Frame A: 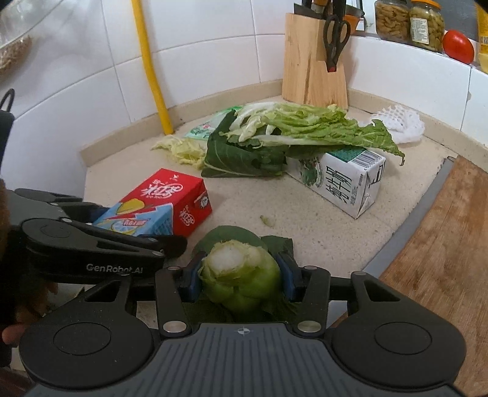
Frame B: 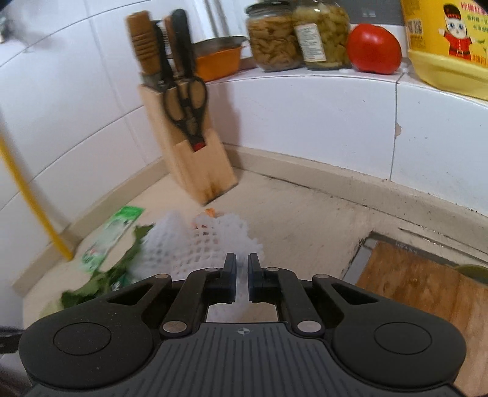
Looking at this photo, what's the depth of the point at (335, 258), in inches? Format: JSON {"answer_in": 9.3}
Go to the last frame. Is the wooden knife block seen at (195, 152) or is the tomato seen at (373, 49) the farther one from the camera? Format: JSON {"answer": "wooden knife block"}
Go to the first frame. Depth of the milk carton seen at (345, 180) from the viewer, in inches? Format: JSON {"answer_in": 7.4}
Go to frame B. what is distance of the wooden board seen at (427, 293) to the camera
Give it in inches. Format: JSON {"answer_in": 5.7}
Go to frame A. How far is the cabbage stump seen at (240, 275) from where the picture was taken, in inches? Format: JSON {"answer_in": 3.9}
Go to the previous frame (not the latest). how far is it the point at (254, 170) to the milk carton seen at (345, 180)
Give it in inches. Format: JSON {"answer_in": 4.0}
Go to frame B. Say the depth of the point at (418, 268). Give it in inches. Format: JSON {"answer_in": 6.6}
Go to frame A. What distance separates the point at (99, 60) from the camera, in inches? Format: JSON {"answer_in": 11.8}
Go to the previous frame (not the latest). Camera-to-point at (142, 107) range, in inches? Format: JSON {"answer_in": 15.8}
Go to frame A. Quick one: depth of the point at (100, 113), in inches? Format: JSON {"answer_in": 14.1}
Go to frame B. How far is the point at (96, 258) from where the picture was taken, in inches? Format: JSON {"answer_in": 13.0}
